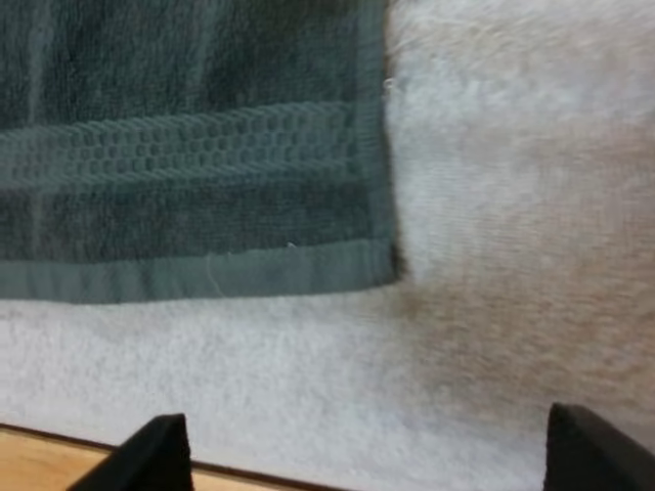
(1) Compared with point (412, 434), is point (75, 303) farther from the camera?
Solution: Yes.
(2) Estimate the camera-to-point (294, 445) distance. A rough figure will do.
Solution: 10 inches.
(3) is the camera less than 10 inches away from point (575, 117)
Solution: Yes.
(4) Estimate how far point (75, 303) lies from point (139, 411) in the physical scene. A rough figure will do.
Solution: 2 inches.
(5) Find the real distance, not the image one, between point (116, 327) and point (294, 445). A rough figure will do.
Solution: 4 inches.
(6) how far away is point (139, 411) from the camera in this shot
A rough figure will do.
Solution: 11 inches.
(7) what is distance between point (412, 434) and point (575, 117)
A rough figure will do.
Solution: 5 inches.
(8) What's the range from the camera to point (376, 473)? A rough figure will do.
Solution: 10 inches.
